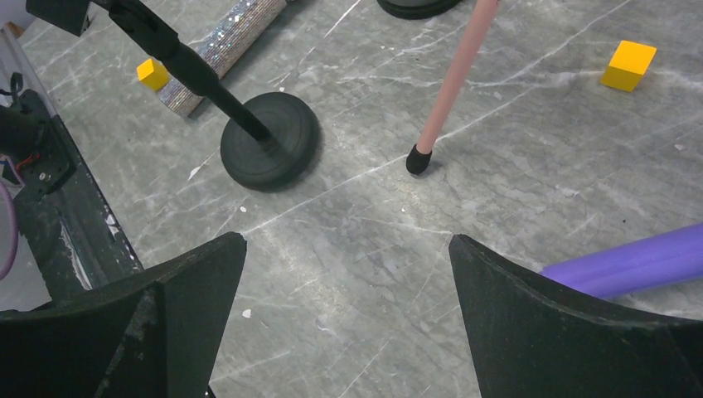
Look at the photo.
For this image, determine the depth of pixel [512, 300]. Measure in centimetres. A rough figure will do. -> About 9 centimetres.
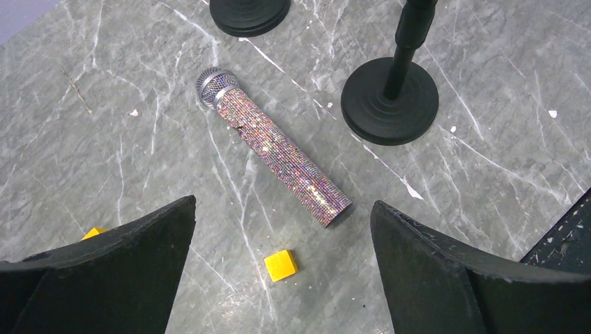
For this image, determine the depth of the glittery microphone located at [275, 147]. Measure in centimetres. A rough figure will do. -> About 32 centimetres.
